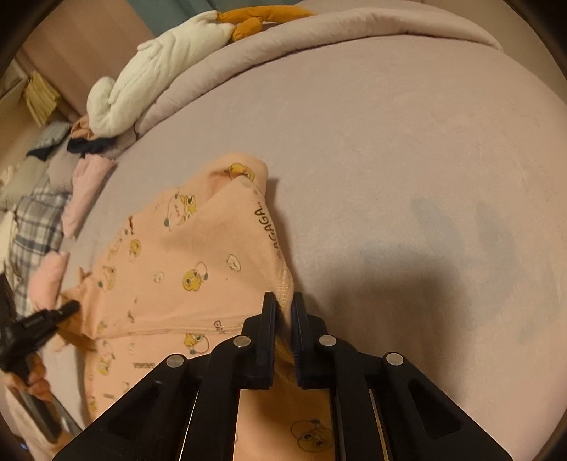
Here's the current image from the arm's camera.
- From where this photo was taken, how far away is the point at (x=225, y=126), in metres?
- 0.272 m
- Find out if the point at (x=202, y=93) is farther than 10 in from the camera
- yes
